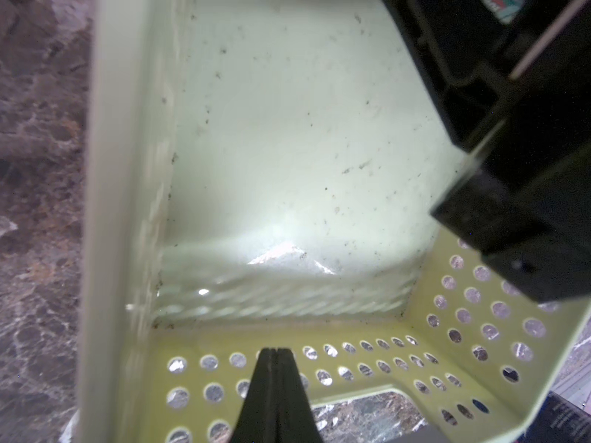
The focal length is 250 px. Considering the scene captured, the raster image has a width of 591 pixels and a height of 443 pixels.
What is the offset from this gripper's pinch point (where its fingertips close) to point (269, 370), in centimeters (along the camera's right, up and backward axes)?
(-0.1, 0.6, 1.6)

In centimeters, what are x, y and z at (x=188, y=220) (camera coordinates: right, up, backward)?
(-5.2, 0.1, -11.5)

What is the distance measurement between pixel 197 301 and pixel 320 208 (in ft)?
0.273

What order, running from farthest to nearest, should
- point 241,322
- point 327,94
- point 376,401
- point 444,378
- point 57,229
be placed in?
1. point 376,401
2. point 444,378
3. point 241,322
4. point 327,94
5. point 57,229

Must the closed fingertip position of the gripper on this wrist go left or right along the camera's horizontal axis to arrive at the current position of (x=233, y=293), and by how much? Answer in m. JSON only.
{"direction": "left", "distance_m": 0.028}

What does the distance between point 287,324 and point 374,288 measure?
0.230ft

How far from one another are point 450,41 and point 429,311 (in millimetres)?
176

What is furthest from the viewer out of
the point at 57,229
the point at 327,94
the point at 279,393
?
the point at 327,94

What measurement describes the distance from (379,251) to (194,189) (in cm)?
12.7

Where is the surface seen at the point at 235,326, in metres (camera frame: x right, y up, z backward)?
(-0.036, -0.058, -0.145)

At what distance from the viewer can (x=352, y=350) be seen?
162 millimetres

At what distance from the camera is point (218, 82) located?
102 mm

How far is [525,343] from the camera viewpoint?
158mm

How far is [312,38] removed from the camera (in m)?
0.112

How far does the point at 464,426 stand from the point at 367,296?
0.258ft

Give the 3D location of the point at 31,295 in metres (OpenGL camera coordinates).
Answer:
(-0.109, -0.029, -0.093)

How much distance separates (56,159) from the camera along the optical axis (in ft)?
0.279

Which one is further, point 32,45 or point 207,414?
point 207,414

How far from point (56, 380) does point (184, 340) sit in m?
0.057

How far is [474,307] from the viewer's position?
0.178 m

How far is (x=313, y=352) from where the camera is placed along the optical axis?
149 mm

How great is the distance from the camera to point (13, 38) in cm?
7.2

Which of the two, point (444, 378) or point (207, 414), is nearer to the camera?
point (207, 414)

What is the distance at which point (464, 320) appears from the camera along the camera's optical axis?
18.2 centimetres

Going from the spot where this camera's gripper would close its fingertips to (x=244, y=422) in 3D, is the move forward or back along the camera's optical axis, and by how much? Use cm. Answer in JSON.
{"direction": "back", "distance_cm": 3.6}

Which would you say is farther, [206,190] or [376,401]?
[376,401]

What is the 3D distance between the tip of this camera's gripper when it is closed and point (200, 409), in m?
0.044
